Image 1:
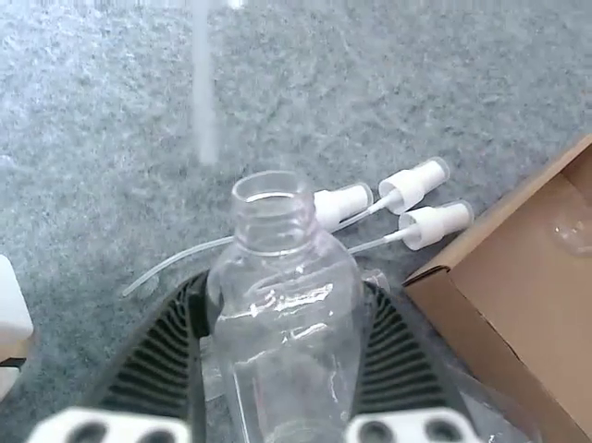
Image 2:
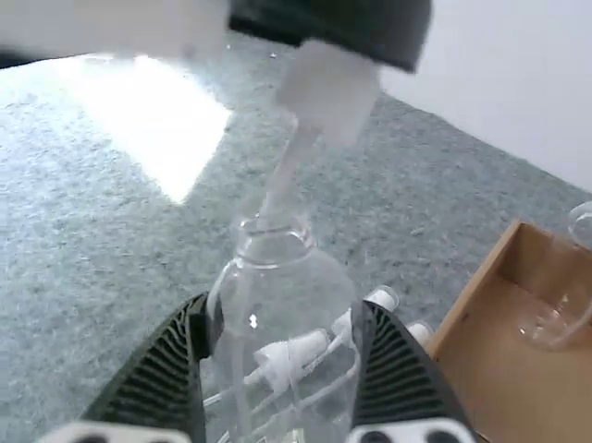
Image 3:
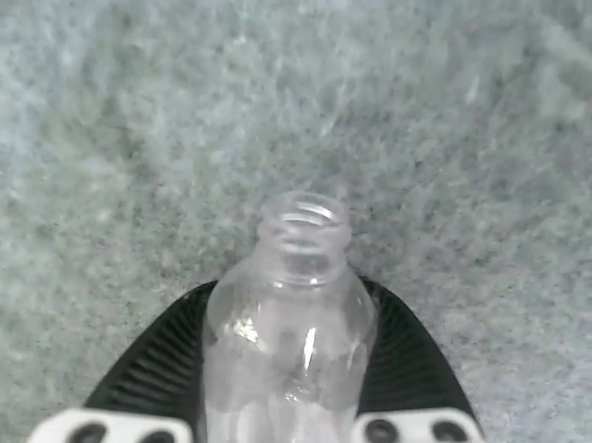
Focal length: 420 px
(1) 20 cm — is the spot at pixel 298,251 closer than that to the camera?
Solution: yes
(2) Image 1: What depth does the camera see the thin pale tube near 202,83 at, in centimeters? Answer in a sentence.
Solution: It's roughly 26.5 cm from the lens.
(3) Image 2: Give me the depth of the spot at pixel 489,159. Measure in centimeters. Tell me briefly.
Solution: Roughly 50.6 cm from the viewpoint.
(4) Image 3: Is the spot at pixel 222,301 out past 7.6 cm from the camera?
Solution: yes
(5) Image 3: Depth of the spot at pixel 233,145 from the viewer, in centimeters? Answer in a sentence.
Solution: It's 10.7 cm away.
